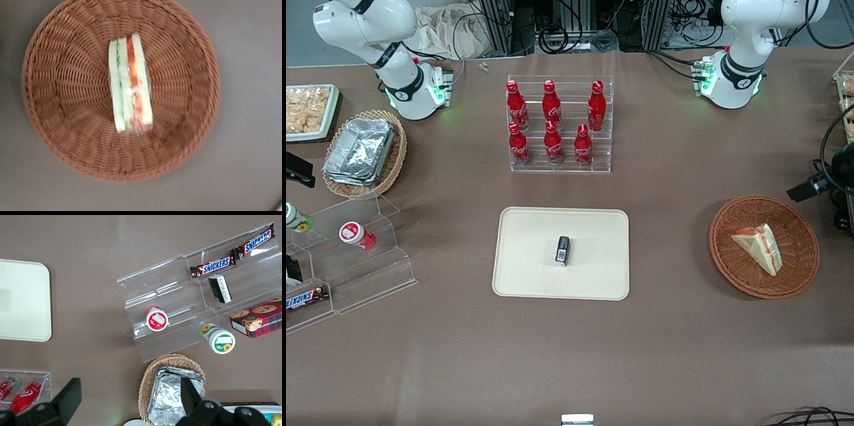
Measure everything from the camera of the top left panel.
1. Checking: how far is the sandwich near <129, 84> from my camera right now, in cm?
Maybe 38.7 cm.
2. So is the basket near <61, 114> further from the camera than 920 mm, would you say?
nope
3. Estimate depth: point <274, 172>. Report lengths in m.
Looks like 0.502 m.
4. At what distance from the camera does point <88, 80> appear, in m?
I'd estimate 0.466 m.
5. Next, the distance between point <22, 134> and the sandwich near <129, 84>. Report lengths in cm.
About 23.7 cm.
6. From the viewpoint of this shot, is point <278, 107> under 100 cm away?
yep
